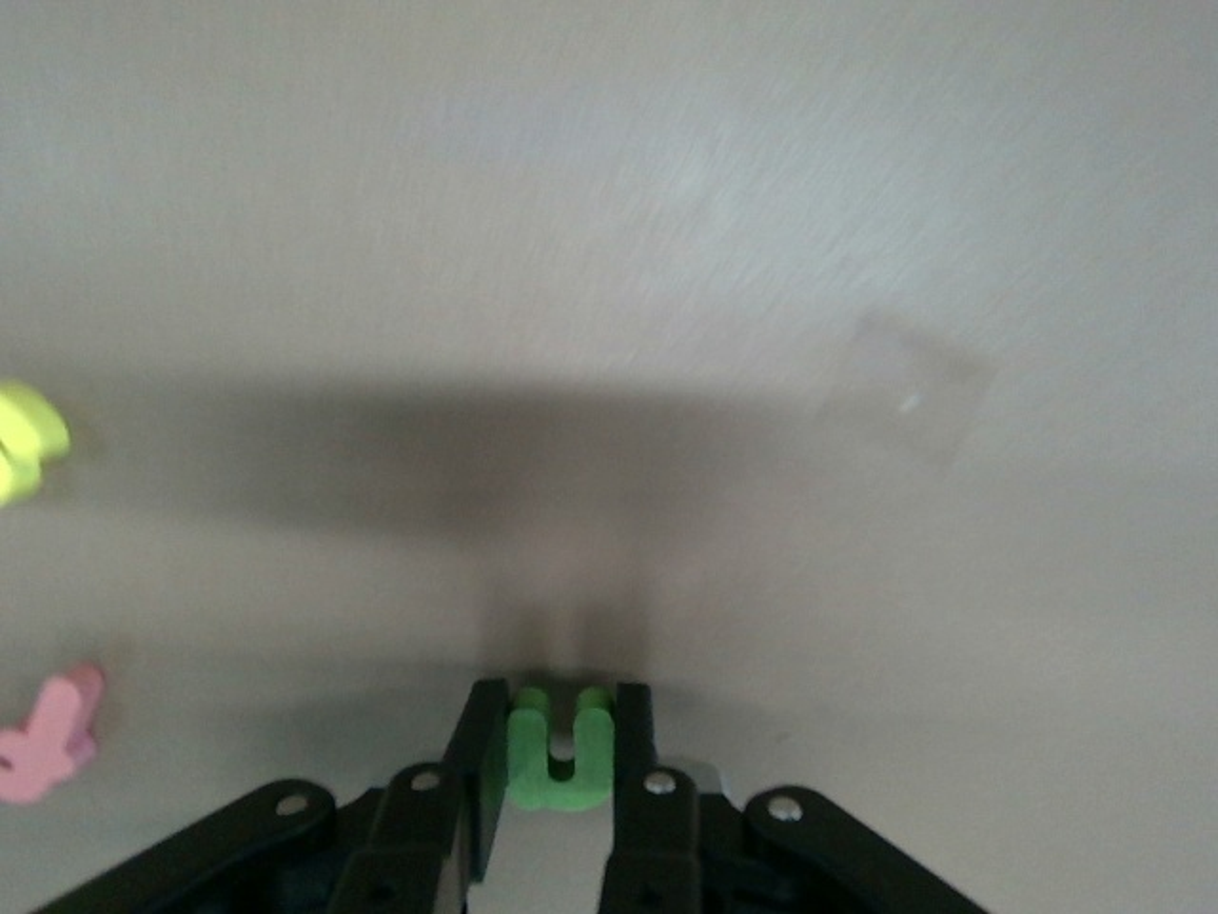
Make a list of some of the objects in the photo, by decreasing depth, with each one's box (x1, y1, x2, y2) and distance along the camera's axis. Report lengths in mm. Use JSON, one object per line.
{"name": "pink plastic piece", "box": [0, 665, 105, 804], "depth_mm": 157}
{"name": "yellow plastic piece", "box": [0, 381, 70, 507], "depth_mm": 147}

